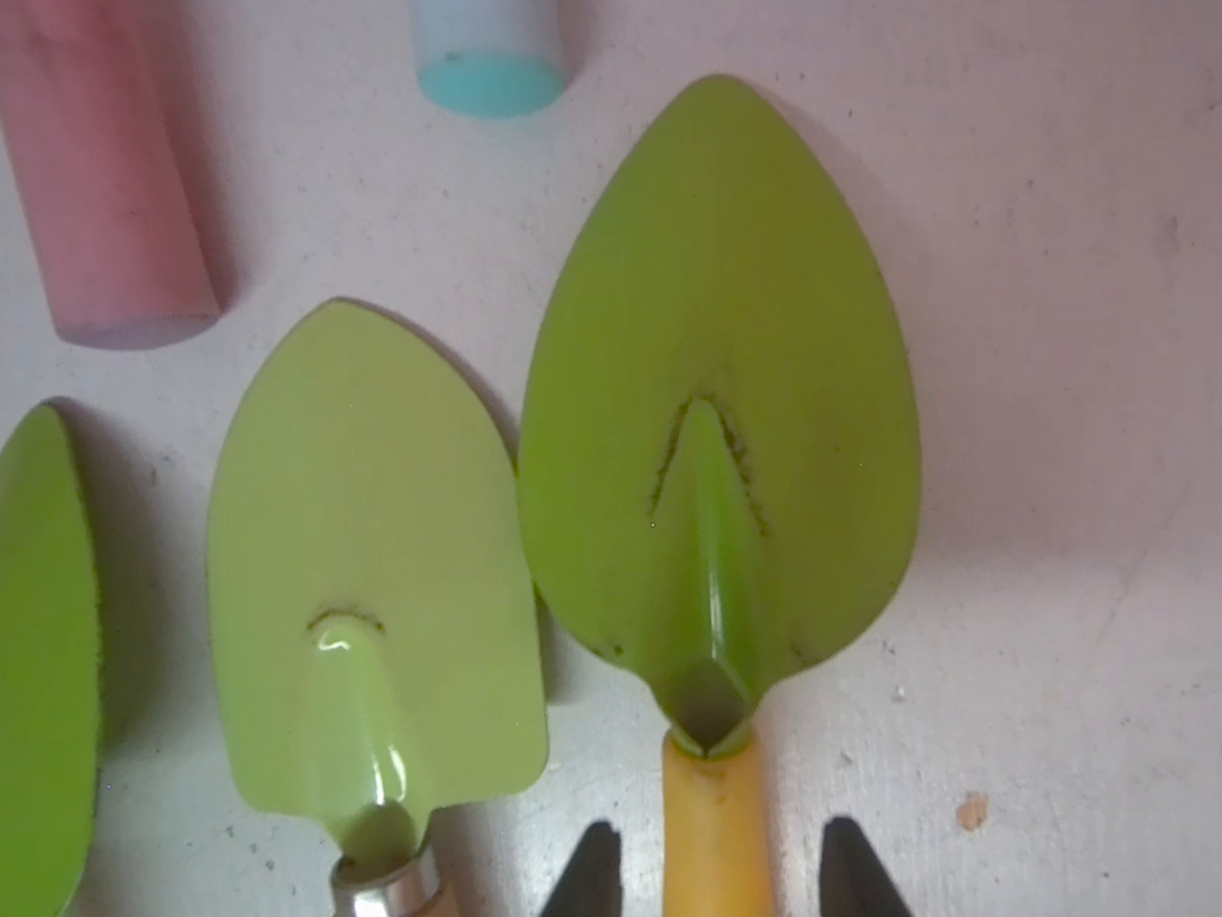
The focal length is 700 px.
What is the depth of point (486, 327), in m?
0.14
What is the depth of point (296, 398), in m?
0.15
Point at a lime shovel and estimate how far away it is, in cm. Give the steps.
Position in the image: (719, 425)
Endpoints: (536, 578), (895, 589)
Span in the image = sqrt((895 - 536)^2 + (589 - 578)^2) = 359 px
Real span ≈ 6.3 cm
Depth = focal length * real span / span in the image = 700 * 6.3 / 359 = 12.3 cm
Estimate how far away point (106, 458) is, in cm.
15.4
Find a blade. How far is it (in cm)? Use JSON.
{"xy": [15, 716], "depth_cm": 13.4}
